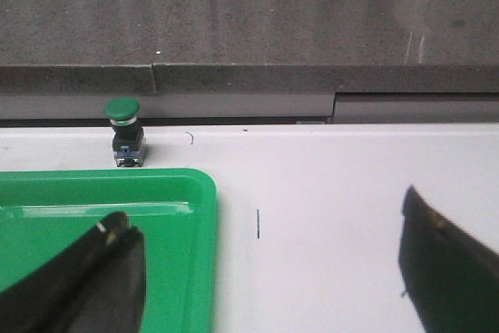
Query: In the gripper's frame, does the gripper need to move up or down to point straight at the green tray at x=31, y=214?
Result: Down.
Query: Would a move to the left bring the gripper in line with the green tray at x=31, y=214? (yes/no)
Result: Yes.
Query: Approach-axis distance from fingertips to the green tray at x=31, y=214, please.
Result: ~29.7 cm.
